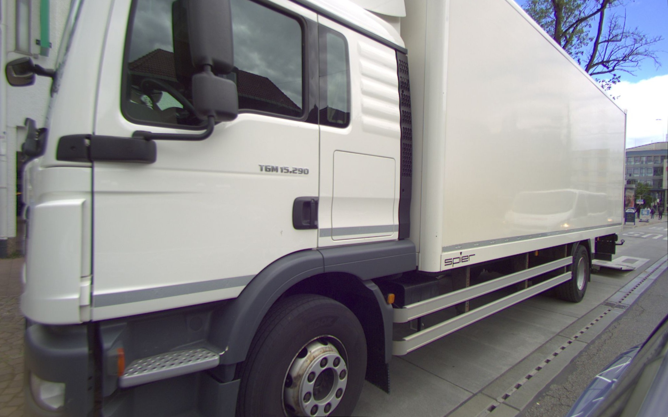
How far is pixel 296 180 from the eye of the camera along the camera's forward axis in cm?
190

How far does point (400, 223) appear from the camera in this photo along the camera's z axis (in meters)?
2.50

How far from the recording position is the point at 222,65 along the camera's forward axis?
144cm

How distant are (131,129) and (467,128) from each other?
8.20ft

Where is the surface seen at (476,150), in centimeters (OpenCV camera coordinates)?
(128, -46, 302)

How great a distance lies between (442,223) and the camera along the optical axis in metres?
2.70

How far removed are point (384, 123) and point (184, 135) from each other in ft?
4.69

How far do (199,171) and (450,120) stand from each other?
6.46ft

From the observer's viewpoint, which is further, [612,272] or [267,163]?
[612,272]

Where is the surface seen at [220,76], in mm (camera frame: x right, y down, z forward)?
(-514, -583, 1629)

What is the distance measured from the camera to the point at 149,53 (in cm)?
147

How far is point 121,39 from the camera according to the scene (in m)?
1.38

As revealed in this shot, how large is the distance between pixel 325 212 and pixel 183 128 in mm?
966

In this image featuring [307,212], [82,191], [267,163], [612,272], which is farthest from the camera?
[612,272]

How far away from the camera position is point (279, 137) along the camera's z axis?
1809mm

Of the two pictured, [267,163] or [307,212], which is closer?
[267,163]

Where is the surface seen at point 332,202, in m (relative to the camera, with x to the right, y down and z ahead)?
(0.02, -0.01, 2.18)

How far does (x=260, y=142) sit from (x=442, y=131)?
1575 mm

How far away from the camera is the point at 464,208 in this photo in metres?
2.91

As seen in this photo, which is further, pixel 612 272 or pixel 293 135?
pixel 612 272

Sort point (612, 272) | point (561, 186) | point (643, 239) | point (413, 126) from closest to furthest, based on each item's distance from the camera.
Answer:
point (413, 126), point (561, 186), point (612, 272), point (643, 239)

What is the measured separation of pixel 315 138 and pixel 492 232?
2142 millimetres

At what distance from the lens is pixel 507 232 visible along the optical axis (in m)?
3.29
